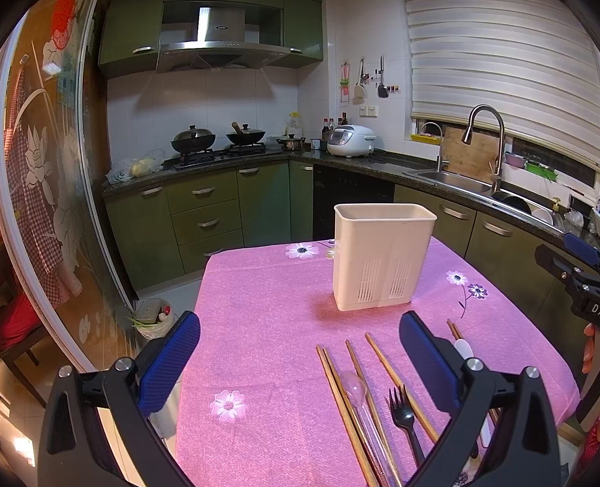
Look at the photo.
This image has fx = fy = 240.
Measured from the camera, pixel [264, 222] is 5.7 feet away.
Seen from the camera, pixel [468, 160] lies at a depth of 3.5 feet.
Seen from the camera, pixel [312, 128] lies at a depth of 6.6 feet.
